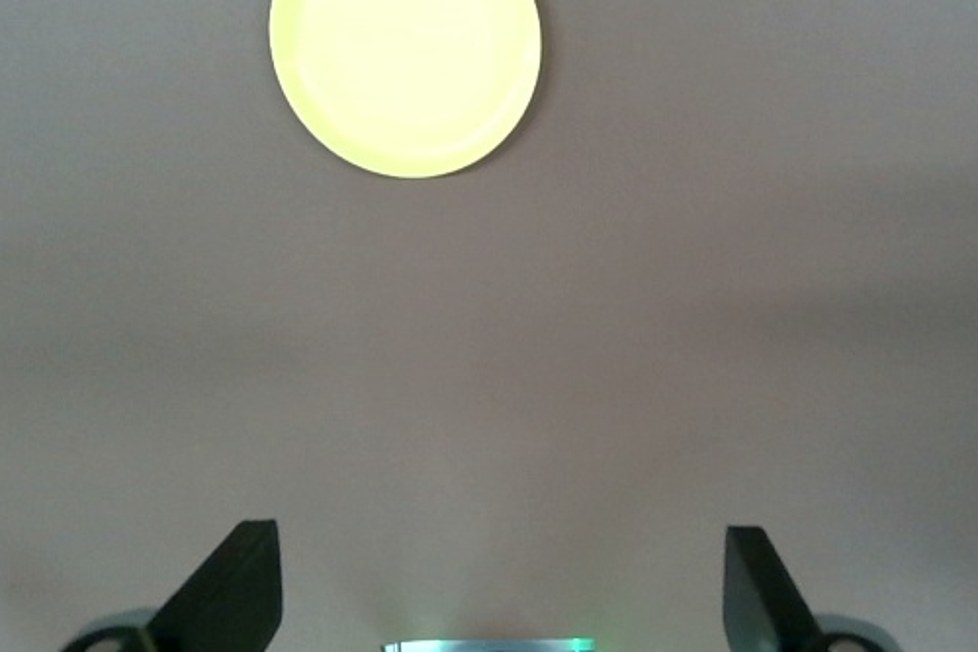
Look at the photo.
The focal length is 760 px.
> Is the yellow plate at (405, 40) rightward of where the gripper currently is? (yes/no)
No
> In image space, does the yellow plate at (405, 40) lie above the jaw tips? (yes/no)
Yes.
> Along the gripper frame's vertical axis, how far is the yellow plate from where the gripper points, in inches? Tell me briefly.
That's 6.9 in up, gripper frame.
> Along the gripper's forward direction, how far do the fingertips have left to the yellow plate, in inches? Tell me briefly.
Close to 15.3 in.
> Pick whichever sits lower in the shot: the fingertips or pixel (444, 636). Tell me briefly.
Pixel (444, 636) is lower in the shot.
